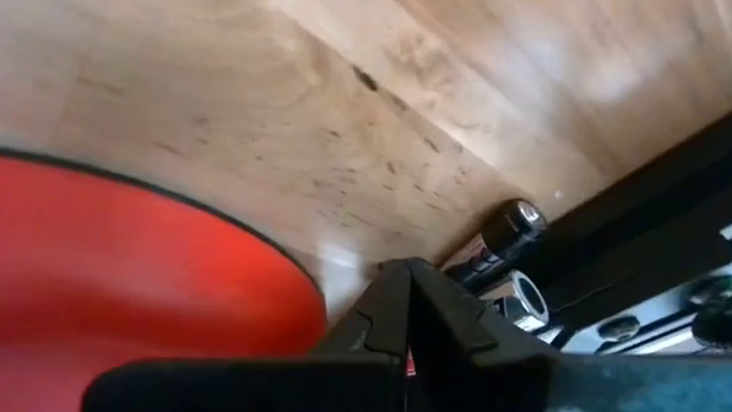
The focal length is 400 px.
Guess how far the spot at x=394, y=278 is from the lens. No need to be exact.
The spot at x=394, y=278 appears at a camera distance of 0.09 m.

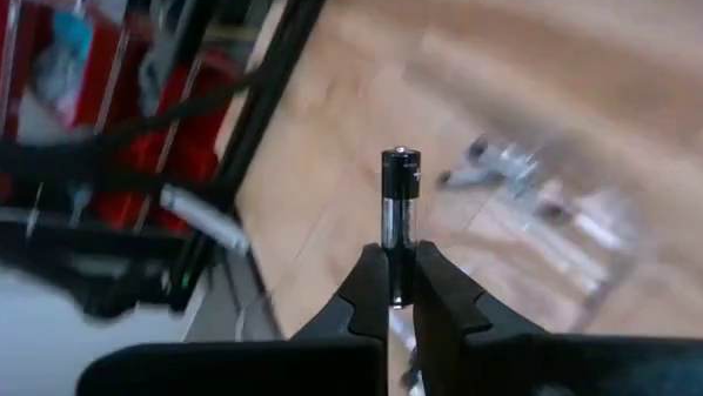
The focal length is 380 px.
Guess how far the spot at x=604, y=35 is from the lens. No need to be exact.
The spot at x=604, y=35 appears at a camera distance of 0.23 m.

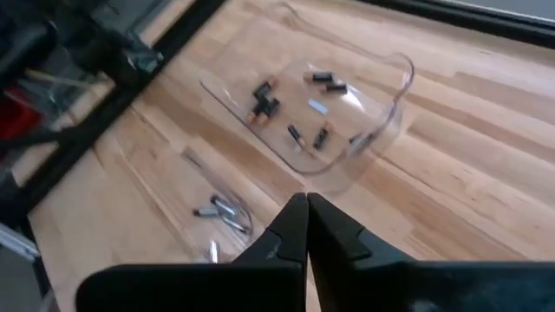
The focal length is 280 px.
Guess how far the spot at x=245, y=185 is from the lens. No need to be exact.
The spot at x=245, y=185 appears at a camera distance of 0.43 m.

